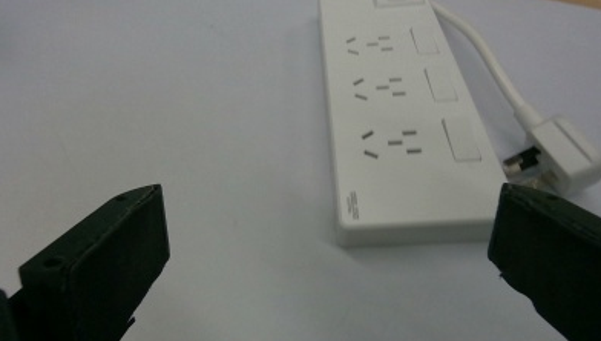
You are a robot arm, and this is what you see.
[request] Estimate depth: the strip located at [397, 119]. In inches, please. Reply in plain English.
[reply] The camera sees the strip located at [397, 119] at a depth of 7.7 in.
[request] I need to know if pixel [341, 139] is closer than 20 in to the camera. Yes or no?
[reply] Yes.
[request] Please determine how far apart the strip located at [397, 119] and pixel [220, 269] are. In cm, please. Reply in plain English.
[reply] From the strip located at [397, 119] to pixel [220, 269] it is 13.1 cm.
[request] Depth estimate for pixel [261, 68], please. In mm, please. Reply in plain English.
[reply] Relative to the camera, pixel [261, 68] sits at a depth of 269 mm.
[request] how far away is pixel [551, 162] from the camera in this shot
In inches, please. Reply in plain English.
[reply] Looking through the camera, pixel [551, 162] is about 6.8 in away.
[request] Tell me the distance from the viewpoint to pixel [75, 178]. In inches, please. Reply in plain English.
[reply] In this image, the depth of pixel [75, 178] is roughly 8.6 in.
